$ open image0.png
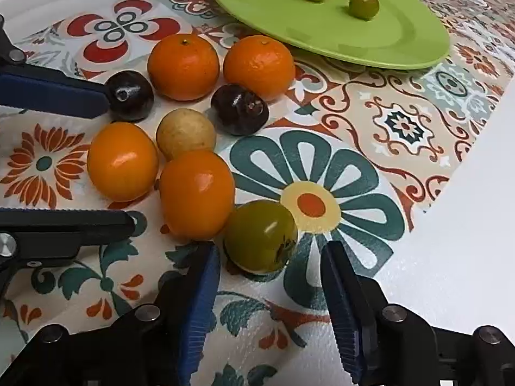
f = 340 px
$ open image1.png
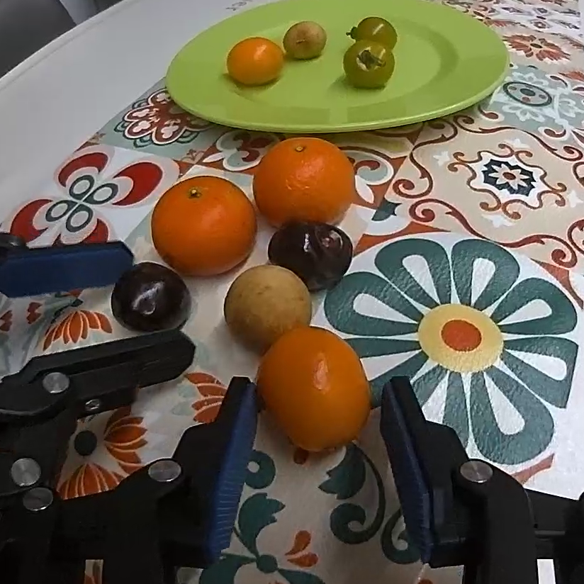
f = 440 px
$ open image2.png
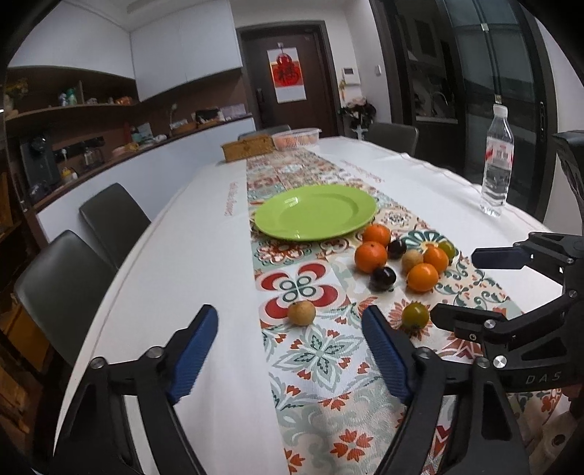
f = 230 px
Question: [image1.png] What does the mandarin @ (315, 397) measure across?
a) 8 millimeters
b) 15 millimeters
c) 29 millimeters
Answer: c)

